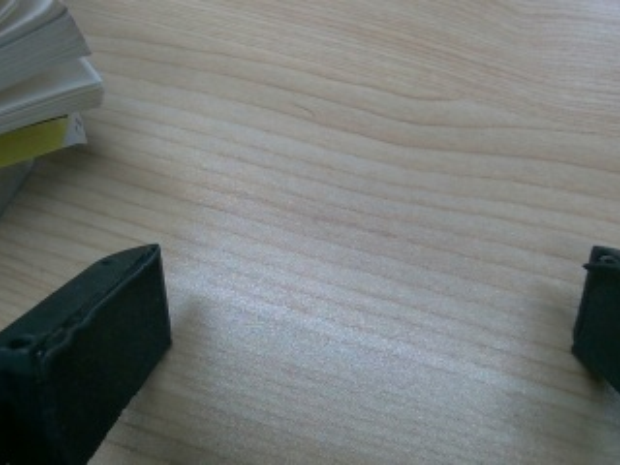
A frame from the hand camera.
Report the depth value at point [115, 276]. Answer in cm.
7 cm
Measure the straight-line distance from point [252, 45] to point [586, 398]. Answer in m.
0.13 m
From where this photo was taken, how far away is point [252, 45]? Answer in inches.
5 in
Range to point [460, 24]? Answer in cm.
14 cm
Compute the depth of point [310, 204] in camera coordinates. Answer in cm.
11 cm
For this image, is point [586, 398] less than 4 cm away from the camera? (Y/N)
N
